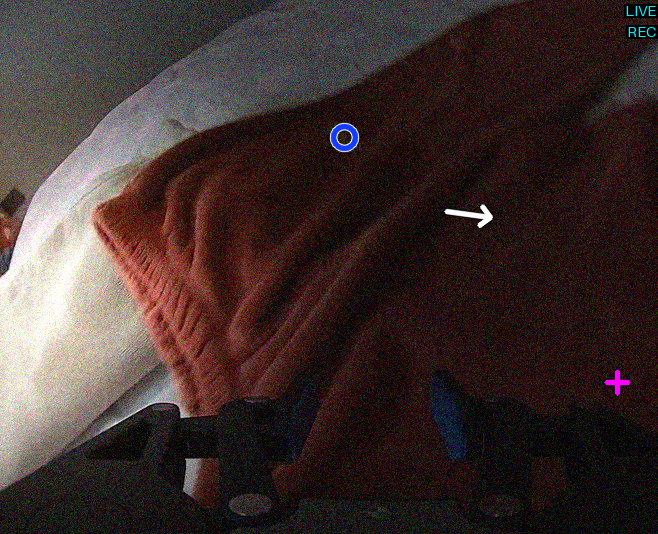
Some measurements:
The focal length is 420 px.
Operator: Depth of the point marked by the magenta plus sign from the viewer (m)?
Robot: 0.181 meters
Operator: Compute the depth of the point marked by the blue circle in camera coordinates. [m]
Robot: 0.393 meters
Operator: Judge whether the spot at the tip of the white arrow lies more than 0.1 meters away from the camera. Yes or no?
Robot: yes
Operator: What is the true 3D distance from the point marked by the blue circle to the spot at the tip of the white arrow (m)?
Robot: 0.179 meters
